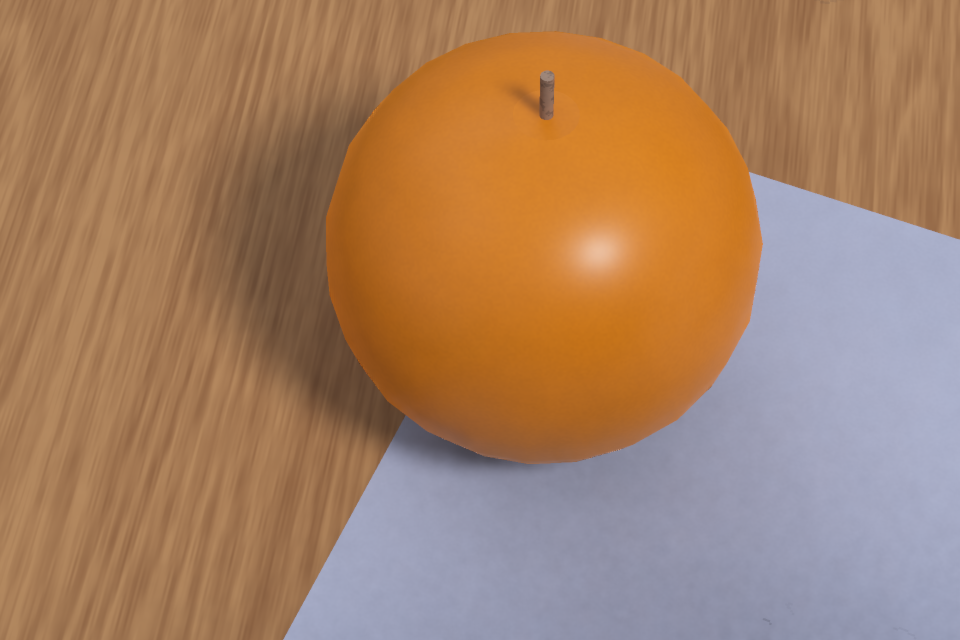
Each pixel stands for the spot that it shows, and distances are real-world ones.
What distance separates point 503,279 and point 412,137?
33 mm

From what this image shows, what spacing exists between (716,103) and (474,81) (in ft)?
0.361

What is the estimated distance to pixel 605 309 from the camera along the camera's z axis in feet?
1.293

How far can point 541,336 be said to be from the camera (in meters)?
0.395

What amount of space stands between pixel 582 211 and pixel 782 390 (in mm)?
85

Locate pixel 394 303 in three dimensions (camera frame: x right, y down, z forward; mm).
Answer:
(-15, -3, 403)

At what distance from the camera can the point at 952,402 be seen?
45.7 cm

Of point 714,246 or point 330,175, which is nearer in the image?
point 714,246

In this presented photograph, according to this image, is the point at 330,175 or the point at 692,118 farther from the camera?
the point at 330,175

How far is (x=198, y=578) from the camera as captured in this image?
0.434m

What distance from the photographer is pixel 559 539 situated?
0.439 metres

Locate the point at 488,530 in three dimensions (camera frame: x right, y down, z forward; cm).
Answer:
(0.2, 4.1, 44.0)

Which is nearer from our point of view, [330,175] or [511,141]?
[511,141]

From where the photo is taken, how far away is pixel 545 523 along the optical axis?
0.441 m

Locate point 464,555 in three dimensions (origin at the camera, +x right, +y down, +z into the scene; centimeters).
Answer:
(-0.3, 4.5, 43.7)

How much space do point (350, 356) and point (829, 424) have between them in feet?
0.322

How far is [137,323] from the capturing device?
1.542 feet

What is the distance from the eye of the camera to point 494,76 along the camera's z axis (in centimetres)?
40.9

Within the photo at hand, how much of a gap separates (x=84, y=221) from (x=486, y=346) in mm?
126

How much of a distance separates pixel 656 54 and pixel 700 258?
123 millimetres

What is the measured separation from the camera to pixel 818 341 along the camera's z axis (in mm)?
466
